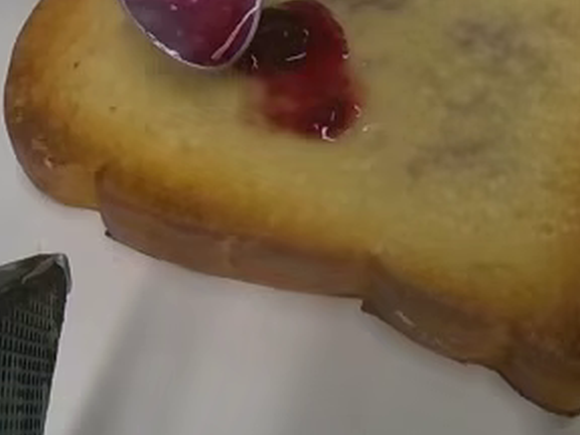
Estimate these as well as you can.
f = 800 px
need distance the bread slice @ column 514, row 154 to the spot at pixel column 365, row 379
47 mm
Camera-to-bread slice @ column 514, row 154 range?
137 mm
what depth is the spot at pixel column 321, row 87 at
150 mm
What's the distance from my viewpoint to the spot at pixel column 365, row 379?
139 mm
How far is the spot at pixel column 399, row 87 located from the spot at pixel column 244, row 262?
43 mm
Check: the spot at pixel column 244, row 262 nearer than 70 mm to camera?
nope
